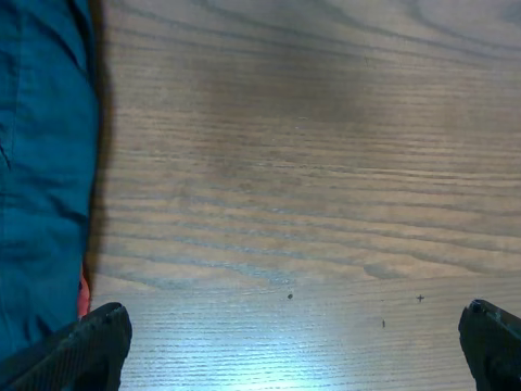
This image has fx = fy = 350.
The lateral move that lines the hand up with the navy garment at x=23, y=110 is 17.6 cm to the left.
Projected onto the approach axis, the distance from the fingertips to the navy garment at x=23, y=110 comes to 15.5 cm.
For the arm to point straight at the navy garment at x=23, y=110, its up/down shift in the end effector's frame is 2.3 cm up.
